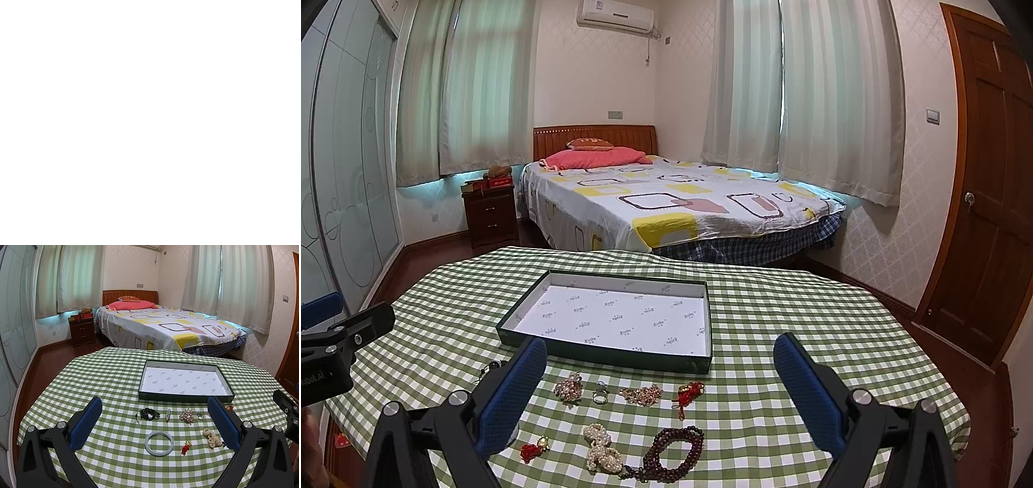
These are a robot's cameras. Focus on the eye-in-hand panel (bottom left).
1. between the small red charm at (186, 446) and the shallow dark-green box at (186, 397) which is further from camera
shallow dark-green box
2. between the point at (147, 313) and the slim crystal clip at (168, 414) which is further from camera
point at (147, 313)
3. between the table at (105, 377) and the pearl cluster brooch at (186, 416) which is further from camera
table
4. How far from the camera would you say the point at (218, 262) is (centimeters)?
126.2
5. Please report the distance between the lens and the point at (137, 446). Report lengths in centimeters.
25.6
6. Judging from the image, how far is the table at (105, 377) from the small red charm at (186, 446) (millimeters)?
379
